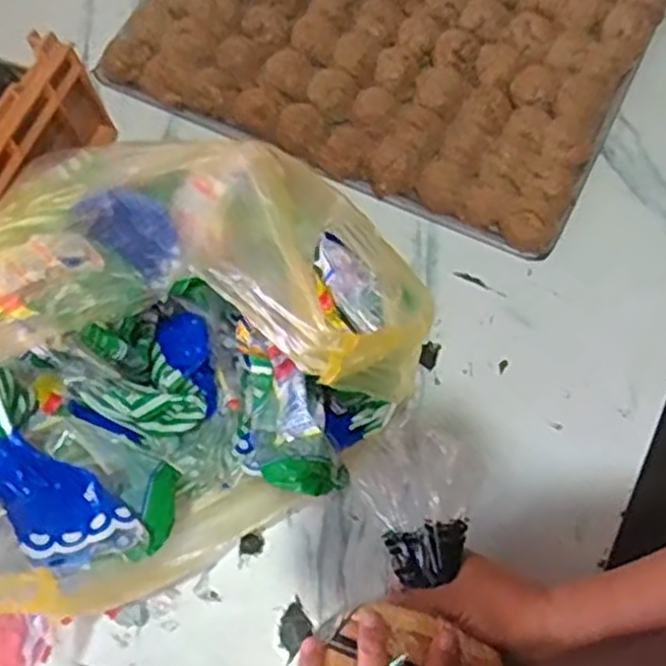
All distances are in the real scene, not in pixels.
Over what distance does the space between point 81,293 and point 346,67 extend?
0.362 m

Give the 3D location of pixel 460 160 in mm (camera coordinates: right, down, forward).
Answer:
(109, -147, 667)

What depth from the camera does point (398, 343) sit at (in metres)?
0.426

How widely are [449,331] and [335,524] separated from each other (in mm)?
180

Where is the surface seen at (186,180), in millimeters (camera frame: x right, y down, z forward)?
(-90, -94, 496)

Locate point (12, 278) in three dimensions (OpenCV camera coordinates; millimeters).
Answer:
(-184, -31, 467)

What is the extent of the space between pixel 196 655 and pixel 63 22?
605mm

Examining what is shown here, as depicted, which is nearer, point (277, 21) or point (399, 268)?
point (399, 268)

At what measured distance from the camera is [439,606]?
465mm

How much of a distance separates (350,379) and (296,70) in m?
0.395

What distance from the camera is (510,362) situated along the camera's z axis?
613 mm

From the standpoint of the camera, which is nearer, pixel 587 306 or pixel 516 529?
pixel 516 529

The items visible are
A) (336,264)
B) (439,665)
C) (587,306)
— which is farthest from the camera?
(587,306)

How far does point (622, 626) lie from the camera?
421 millimetres

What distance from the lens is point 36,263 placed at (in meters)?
0.472

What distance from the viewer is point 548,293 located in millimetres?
634

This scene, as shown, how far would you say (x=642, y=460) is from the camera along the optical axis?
1.886 ft

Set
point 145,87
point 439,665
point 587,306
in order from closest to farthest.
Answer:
point 439,665
point 587,306
point 145,87

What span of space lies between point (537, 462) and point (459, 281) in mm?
164

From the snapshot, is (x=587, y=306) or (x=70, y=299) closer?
(x=70, y=299)

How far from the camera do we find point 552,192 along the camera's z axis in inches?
25.70

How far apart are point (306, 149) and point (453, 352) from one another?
0.221 meters

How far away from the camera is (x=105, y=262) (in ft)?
1.573
